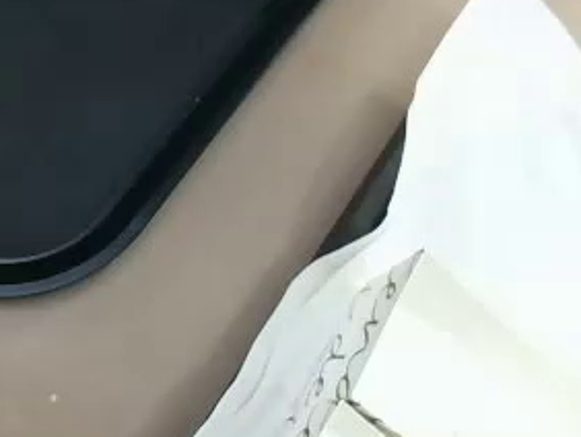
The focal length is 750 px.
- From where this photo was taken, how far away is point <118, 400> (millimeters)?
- 238 millimeters
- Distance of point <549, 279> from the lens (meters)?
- 0.263 meters
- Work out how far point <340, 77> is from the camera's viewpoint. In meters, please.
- 0.298 meters
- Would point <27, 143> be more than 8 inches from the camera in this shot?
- Yep
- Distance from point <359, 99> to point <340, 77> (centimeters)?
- 1.2 centimeters
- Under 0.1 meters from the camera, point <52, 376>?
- Nope
